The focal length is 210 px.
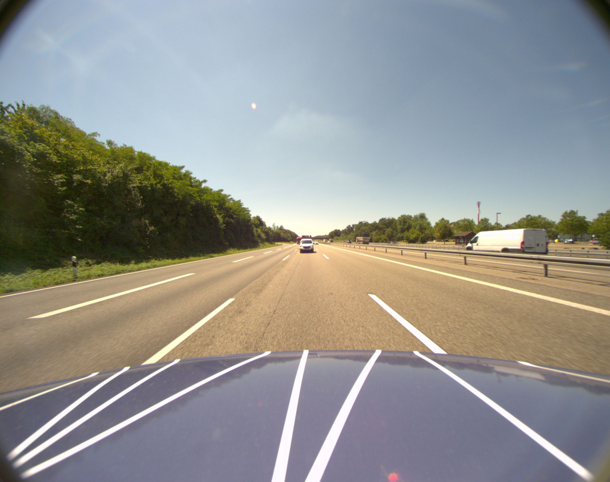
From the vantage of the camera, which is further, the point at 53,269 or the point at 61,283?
the point at 53,269

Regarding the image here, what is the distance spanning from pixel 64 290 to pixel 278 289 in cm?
810

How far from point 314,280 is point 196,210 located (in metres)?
24.2

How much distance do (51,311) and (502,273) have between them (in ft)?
51.7

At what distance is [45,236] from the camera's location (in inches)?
500

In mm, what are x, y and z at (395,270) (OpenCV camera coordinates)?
(4565, 1378, 10882)

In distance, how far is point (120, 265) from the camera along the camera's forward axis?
47.8 feet

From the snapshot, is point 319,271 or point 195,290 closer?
point 195,290

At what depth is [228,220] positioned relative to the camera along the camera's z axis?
40.4 meters

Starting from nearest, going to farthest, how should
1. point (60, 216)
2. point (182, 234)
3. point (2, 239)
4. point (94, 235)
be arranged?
point (2, 239) → point (60, 216) → point (94, 235) → point (182, 234)

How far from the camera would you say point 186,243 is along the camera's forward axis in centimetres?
2587

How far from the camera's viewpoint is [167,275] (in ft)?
36.5

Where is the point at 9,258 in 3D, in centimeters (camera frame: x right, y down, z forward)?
(-1445, 73, 1044)

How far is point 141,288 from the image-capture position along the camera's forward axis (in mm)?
8138

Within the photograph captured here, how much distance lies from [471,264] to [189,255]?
2474 centimetres

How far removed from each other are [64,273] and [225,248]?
24.5 meters

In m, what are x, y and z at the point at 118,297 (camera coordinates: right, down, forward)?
(-5.91, 1.71, 6.74)

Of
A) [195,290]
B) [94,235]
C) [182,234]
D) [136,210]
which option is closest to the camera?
[195,290]

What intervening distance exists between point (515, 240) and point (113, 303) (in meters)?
25.3

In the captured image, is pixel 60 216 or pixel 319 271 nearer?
pixel 319 271

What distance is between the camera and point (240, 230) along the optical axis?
1863 inches

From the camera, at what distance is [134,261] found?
52.4 ft

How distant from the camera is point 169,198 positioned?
77.7 ft
